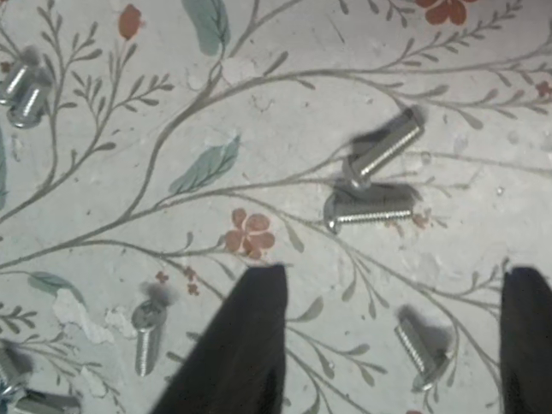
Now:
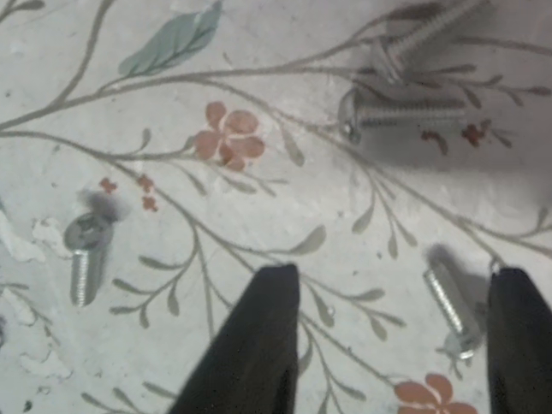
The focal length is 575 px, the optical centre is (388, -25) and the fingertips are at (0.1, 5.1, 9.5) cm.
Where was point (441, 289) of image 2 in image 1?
[408, 340]
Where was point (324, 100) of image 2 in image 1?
[314, 202]
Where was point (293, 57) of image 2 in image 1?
[291, 173]
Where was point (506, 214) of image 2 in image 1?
[449, 278]
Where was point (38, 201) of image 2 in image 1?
[110, 293]
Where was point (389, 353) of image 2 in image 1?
[377, 397]
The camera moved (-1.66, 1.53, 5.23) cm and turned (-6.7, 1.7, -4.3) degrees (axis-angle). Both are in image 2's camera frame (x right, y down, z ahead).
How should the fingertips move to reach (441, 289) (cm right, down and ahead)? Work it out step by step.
Match in image 1: (408, 340)
Lens distortion: small
Corrected for the turn = (408, 340) rotated by (6.7, -1.7, 4.3) degrees = (367, 252)
Parallax in x = 367 - 441 = -74 px
Pixels from centre = 367 - 388 = -21 px
Depth = (focal length * move right - pixels from centre * move ahead) / parallax = (575 * (-1.66) - (-21) * 5.23) / (-74) = (-954.5 - (-109.83)) / (-74) = -844.67 / (-74) = 11.4 cm
Right of the camera: about 1.0 cm
Down from the camera: about 5.8 cm
From the fingertips = (right, down, depth) - fingertips = (1.0, 5.8, 11.4) - (0.1, 5.1, 9.5) = (0.9, 0.7, 1.9) cm
Would closing now pinch that exact spot? maybe
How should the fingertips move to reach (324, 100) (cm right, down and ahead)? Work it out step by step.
Match in image 1: (314, 202)
Lens distortion: small
Corrected for the turn = (314, 202) rotated by (6.7, -1.7, 4.3) degrees = (286, 122)
Parallax in x = 286 - 324 = -38 px
Pixels from centre = 286 - 388 = -102 px
Depth = (focal length * move right - pixels from centre * move ahead) / parallax = (575 * (-1.66) - (-102) * 5.23) / (-38) = (-954.5 - (-533.46)) / (-38) = -421.04 / (-38) = 11.1 cm
Right of the camera: about -1.2 cm
Down from the camera: about 2.2 cm
From the fingertips = (right, down, depth) - fingertips = (-1.2, 2.2, 11.1) - (0.1, 5.1, 9.5) = (-1.3, -2.9, 1.6) cm
Would closing now pinch that exact spot? no
